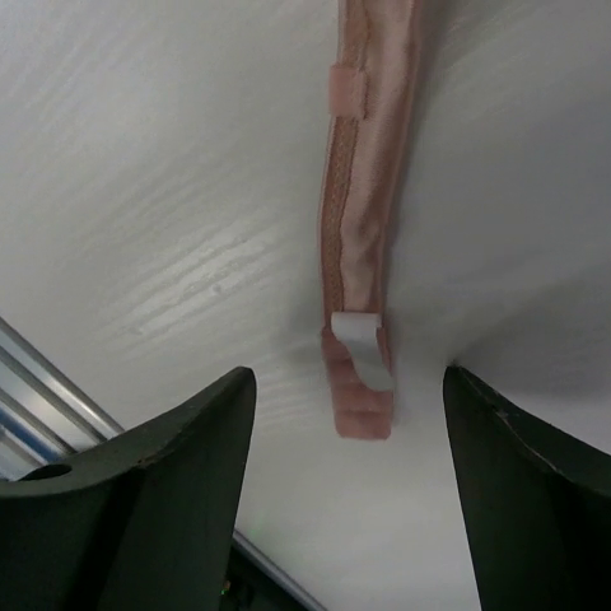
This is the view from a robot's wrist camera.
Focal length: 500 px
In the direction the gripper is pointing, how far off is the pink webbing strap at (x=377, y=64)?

About 1.9 cm, forward only.

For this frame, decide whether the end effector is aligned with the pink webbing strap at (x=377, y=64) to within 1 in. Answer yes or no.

No.

